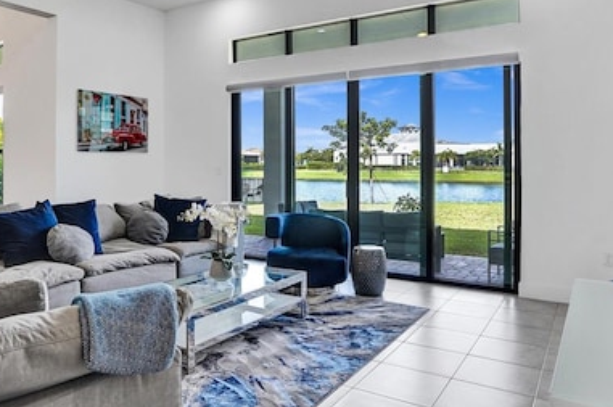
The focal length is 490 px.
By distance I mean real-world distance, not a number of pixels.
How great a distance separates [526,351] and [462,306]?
1.01 m

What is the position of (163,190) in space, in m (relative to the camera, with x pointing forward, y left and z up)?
(6.84, 2.06, 0.19)

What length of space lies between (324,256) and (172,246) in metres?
1.47

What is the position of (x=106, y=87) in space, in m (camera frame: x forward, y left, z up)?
(5.94, 2.56, 1.48)

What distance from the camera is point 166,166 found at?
22.4 feet

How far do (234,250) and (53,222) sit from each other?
1536 millimetres

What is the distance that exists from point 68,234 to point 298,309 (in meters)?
1.97

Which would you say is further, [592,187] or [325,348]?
[592,187]

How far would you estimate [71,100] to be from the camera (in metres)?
5.52

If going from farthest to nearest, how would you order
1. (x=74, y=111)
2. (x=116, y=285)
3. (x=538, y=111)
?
(x=74, y=111) → (x=538, y=111) → (x=116, y=285)

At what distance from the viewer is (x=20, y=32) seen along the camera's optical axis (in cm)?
572

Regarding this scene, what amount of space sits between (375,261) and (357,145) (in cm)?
150

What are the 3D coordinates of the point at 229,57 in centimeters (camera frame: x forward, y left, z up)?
(628, 103, 195)

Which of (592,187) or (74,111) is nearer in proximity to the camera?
(592,187)

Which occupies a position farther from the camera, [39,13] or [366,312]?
[39,13]

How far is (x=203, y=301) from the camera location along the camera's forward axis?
3.16 m

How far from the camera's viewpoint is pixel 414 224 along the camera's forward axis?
543cm

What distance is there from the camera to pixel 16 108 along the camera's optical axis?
5.83 meters

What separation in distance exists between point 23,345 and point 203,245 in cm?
367

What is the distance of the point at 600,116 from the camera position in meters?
4.40

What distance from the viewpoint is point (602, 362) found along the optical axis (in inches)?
82.3

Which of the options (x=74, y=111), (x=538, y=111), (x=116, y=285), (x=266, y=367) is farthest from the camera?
(x=74, y=111)

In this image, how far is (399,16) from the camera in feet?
17.2
